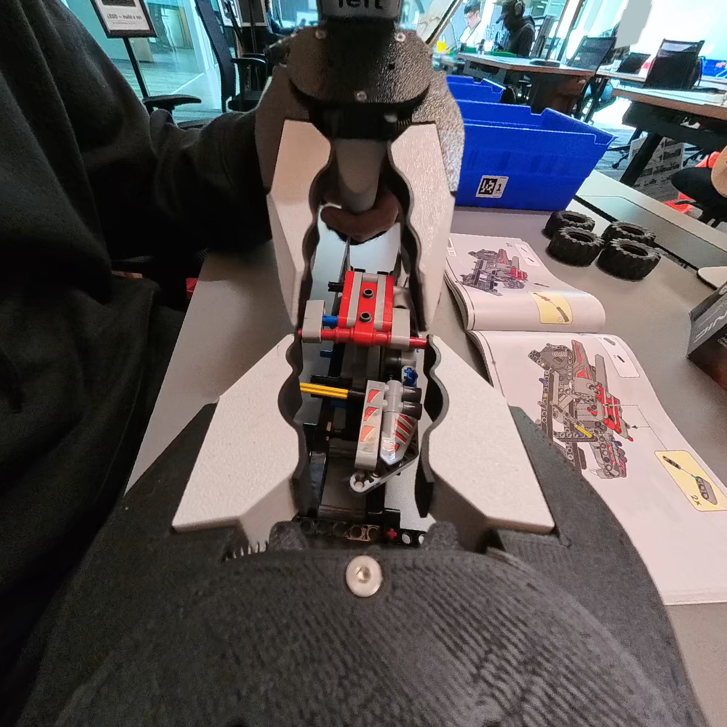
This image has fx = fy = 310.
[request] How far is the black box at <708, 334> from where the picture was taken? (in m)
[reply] Its depth is about 0.261 metres.
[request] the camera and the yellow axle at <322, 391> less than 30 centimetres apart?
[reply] yes
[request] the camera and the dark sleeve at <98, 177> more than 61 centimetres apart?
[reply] no
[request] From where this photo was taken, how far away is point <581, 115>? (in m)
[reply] Point <581, 115> sits about 4.163 metres away.
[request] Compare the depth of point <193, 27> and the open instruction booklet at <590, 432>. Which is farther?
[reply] It's point <193, 27>.
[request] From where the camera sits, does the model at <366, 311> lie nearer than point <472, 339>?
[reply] yes
